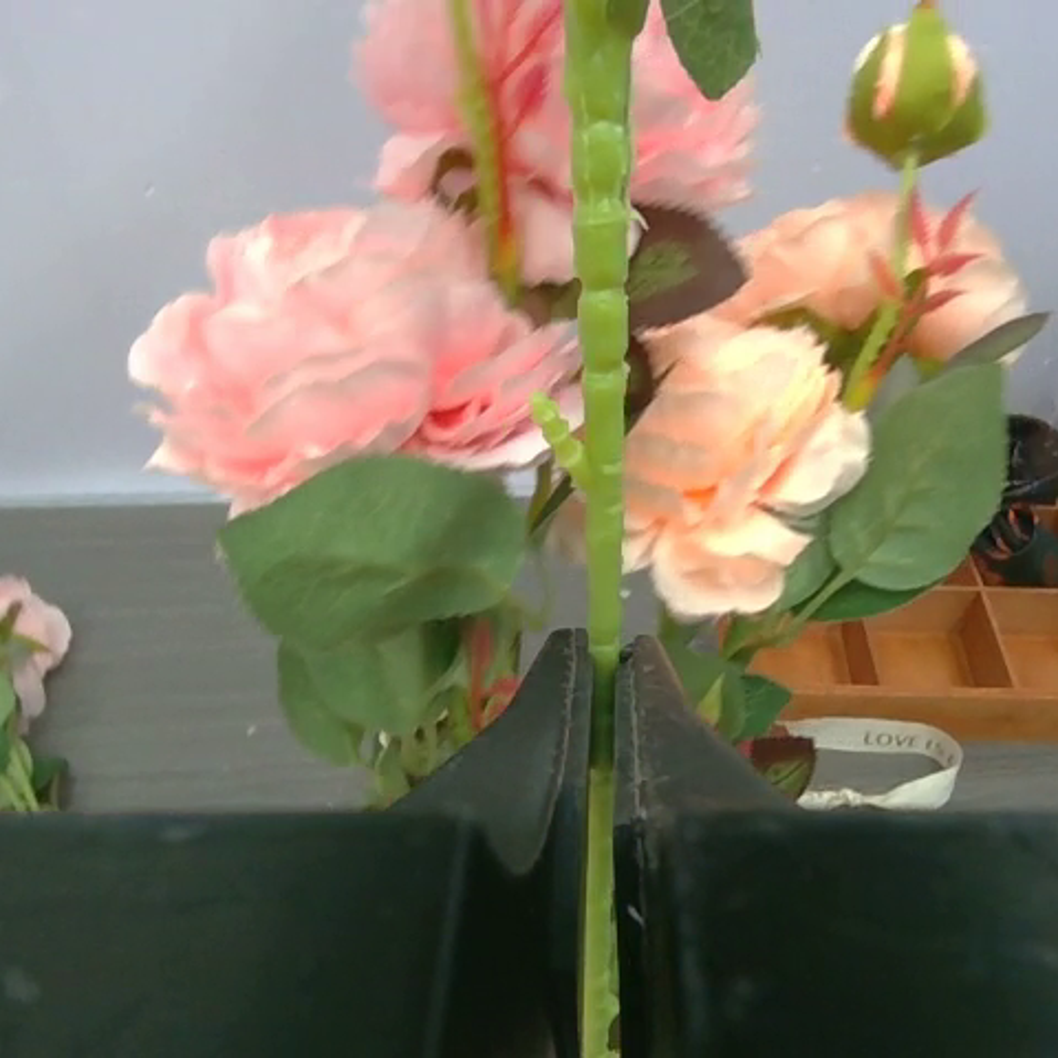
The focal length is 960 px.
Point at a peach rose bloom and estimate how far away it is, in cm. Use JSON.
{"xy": [743, 446], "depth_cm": 18.5}
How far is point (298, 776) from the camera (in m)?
0.559
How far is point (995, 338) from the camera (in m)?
0.208
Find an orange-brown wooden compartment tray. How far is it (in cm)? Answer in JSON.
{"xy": [997, 662], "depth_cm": 59.7}
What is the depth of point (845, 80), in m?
0.580
